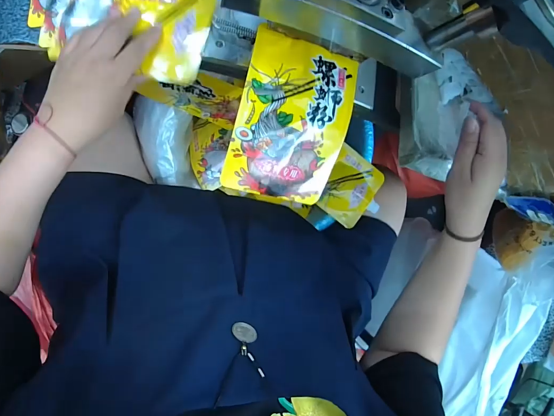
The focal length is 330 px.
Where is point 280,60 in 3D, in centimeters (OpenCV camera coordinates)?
(1.0, -14.5, 30.6)

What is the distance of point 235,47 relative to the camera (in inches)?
13.46

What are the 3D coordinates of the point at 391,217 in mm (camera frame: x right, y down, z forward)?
(230, 17, 625)

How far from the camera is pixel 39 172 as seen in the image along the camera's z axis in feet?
0.785

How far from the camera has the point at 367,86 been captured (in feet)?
1.296

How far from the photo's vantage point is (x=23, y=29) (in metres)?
0.261

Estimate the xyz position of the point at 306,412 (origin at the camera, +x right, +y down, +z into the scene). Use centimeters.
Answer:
(3.5, 16.8, 23.7)

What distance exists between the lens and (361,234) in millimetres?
555

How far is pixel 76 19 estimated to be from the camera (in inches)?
10.99

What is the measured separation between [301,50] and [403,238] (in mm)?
950

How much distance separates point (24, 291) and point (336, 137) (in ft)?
2.017

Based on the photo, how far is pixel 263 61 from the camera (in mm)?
300

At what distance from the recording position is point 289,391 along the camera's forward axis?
0.796ft

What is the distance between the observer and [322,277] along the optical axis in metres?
0.429
